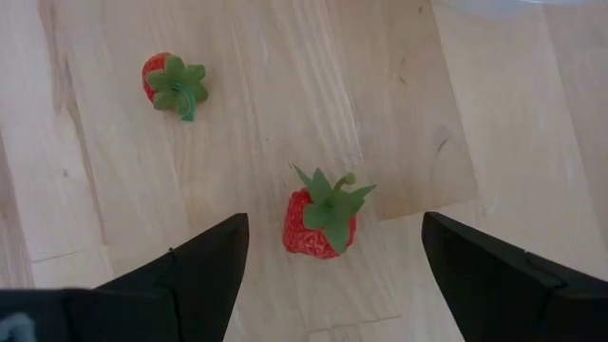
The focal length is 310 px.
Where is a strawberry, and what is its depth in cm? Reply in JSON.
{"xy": [313, 240], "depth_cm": 12.7}
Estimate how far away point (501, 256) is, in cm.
7.0
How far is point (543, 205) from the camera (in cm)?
13.9
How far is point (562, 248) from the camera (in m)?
0.138
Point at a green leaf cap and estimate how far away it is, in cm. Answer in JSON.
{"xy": [174, 82], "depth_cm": 14.3}
